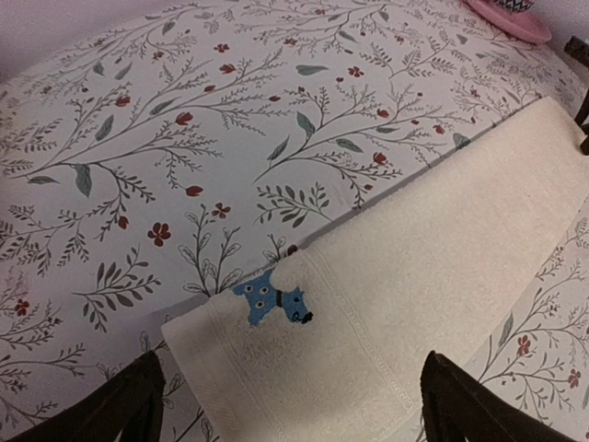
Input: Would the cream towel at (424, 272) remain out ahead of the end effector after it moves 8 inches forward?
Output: No
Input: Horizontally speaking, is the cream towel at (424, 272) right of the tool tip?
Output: Yes
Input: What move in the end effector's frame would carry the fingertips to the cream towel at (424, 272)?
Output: Right: 3.5 inches, down: 1.3 inches and forward: 4.0 inches
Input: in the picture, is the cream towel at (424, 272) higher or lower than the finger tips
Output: Higher
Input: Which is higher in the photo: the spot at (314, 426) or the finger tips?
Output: The finger tips
